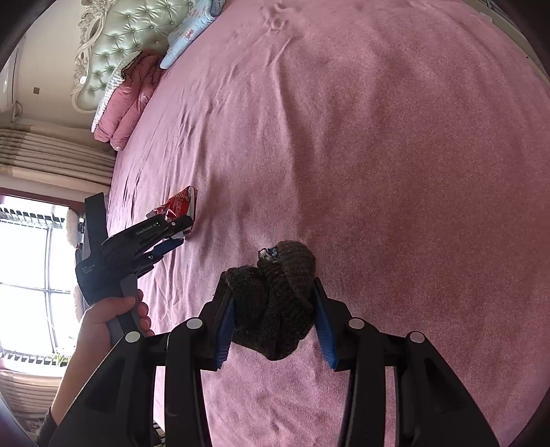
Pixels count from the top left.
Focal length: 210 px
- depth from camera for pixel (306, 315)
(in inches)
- 3.8 inches
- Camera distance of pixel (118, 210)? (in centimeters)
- 84.4 centimeters
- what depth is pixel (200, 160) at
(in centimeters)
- 31.4 centimeters
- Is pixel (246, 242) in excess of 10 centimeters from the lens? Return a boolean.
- true
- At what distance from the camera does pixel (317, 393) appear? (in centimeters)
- 15.0 centimeters
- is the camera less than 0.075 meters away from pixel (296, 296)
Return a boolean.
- false
